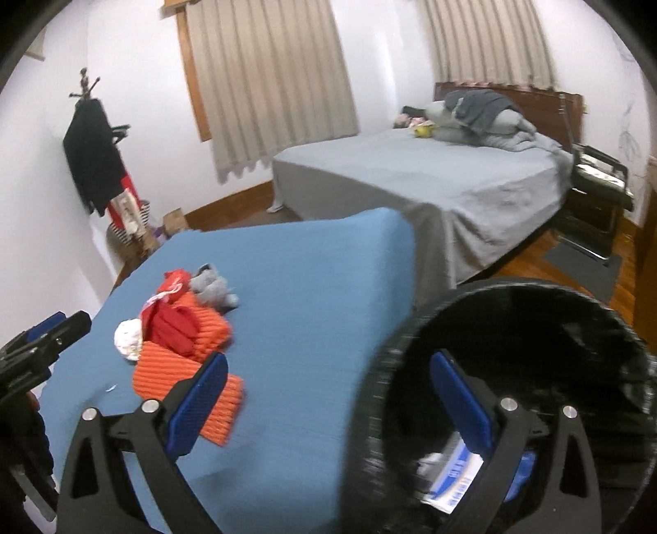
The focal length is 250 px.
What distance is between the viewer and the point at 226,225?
2.097 m

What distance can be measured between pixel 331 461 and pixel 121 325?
0.318m

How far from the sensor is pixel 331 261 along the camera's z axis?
365mm

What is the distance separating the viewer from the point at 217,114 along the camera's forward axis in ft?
5.917

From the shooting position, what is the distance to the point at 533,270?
36.93 inches

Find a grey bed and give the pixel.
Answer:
[430, 176]

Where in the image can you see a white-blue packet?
(456, 480)

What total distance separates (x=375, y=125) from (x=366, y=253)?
2.976 m

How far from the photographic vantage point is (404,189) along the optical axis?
74.3cm

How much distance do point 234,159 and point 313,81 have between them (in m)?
1.167

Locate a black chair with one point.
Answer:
(595, 193)

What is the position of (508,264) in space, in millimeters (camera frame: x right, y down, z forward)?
(885, -74, 1013)

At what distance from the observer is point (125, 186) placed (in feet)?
3.836

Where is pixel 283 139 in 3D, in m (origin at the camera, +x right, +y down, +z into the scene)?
(-0.455, -1.413, 2.235)

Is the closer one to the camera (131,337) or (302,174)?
(131,337)

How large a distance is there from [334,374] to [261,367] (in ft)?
0.246

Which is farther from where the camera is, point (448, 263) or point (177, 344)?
point (448, 263)

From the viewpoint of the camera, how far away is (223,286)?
0.960ft

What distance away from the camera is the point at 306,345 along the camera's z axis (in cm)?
24.9

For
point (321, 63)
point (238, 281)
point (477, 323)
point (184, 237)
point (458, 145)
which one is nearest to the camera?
point (477, 323)
